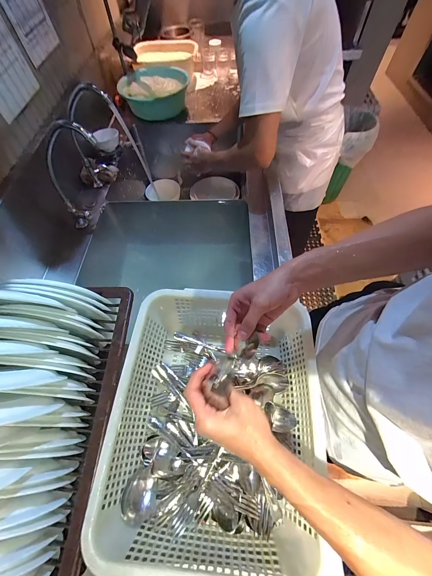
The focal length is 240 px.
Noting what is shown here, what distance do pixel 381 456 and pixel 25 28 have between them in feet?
4.140

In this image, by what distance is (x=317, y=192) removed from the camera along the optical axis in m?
0.908

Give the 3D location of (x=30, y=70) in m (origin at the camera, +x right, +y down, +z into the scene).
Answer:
(-0.529, -0.618, 0.679)

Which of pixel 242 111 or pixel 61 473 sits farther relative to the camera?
pixel 242 111

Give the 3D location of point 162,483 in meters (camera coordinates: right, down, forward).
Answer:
(-0.098, 0.359, 0.438)

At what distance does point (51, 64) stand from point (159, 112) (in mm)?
430

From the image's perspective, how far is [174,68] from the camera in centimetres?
110.8

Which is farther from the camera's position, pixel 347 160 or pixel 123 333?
pixel 347 160

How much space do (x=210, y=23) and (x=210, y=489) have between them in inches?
80.34

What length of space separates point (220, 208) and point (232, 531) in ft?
2.666

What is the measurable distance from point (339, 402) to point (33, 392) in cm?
48.0

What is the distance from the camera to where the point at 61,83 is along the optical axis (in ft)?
2.661

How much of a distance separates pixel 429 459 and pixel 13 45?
1.189 meters

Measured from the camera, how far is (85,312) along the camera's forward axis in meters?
0.478

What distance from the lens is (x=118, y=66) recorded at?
1.125m

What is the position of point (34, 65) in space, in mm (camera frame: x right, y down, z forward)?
(-532, -653, 699)

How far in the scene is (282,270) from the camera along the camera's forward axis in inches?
14.01

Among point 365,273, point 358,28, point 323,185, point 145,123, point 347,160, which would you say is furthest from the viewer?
point 347,160

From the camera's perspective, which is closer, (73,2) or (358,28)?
(73,2)

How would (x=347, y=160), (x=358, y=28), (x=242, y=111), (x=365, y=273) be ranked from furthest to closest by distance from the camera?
(x=347, y=160), (x=358, y=28), (x=242, y=111), (x=365, y=273)

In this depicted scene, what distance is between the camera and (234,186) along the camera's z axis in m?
1.243

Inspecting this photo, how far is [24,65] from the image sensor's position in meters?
0.660

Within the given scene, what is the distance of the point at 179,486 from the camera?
0.417m
